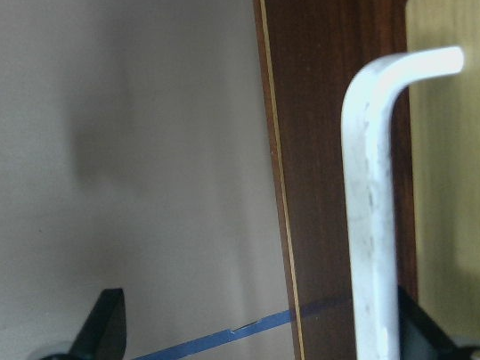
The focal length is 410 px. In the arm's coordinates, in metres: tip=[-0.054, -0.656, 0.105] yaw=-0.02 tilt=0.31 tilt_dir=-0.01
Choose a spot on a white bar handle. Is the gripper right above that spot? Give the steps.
White bar handle: pixel (374, 90)
Where the gripper would land: (183, 220)
Gap right in the picture ~ 0.020 m
Gap up in the picture ~ 0.076 m
Picture right, in the arm's axes = (cos(yaw), sin(yaw)) = (cos(-0.02), sin(-0.02)) = (1.000, -0.020)
Picture up, in the arm's axes = (-sin(yaw), cos(yaw)) = (0.020, 1.000)
Move = gap right * picture right + gap up * picture up = 0.020 * (1.000, -0.020) + 0.076 * (0.020, 1.000) = (0.022, 0.076) m
New position = tip + move = (-0.054, -0.656) + (0.022, 0.076) = (-0.032, -0.580) m
Distance to move = sqrt(0.022**2 + 0.076**2) = 0.079 m
Lined up (within 0.02 m)? 0.079 >= 0.02, so no
